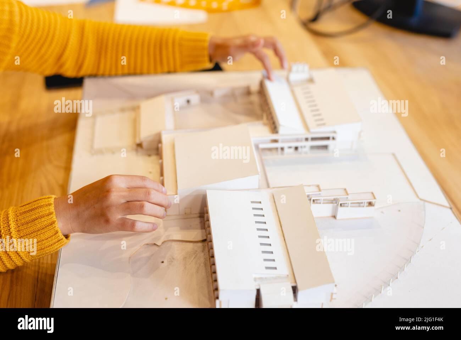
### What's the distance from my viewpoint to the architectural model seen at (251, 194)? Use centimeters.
It's 100.3 cm away.

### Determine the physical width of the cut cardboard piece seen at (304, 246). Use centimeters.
I'd put it at 4.3 cm.

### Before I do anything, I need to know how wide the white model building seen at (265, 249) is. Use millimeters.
Something like 173 mm.

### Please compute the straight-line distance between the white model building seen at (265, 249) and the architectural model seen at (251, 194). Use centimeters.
I'd say 10.2 cm.

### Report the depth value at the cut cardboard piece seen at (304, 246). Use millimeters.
About 932 mm.

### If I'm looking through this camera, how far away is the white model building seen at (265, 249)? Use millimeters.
I'd say 933 mm.

